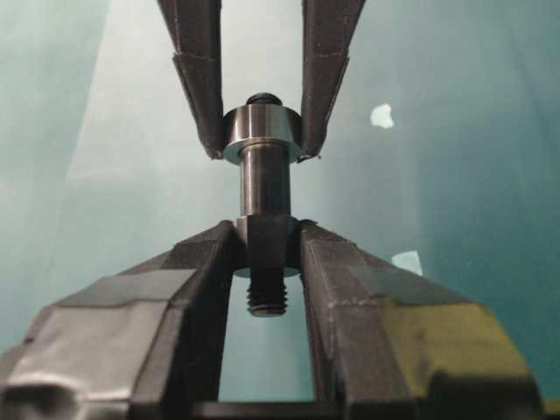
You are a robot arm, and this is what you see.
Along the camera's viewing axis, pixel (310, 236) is 13.4 cm out.
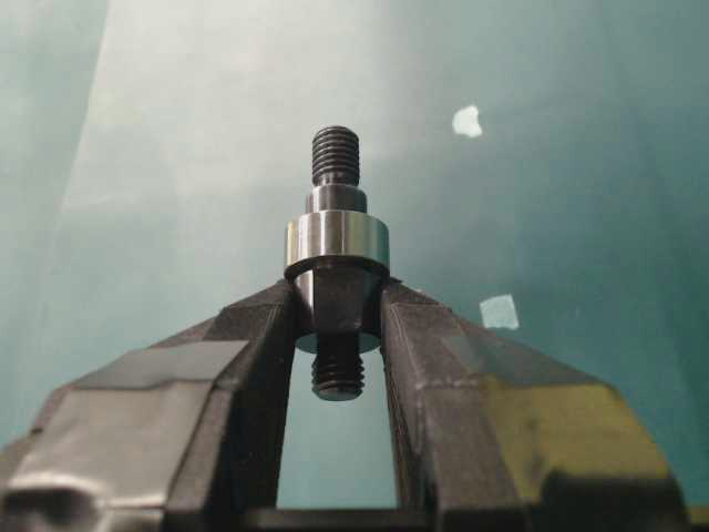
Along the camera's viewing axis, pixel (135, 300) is 27.9 cm out.
